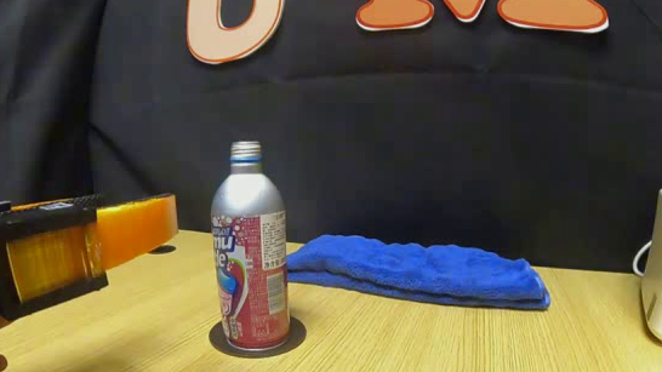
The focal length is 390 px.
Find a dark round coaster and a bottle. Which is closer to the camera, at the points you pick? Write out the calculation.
Dark round coaster: at (295, 339), depth ≈ 36.8 cm
Bottle: at (246, 202), depth ≈ 30.4 cm
Depths: 30.4 < 36.8
Closer to the camera: bottle
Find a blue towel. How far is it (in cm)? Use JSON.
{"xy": [446, 275], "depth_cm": 46.8}
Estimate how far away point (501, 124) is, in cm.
48.0
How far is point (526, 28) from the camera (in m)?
0.406
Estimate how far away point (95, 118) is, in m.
0.863
